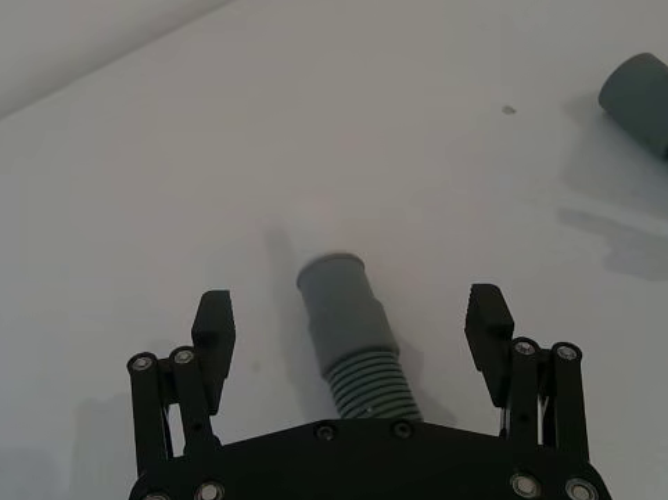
pixel (629,324) distance from lens (centimetres):
20.2
pixel (509,119) to pixel (603,283) depth separation (centimetres):
5.2
more distant of pixel (215,484) / pixel (599,201):
pixel (599,201)
distance from camera to pixel (214,472) (centimetres):
10.5
pixel (629,324) to pixel (215,484) straight line (centimetres):
16.6
pixel (198,424) camera range (centimetres):
12.8
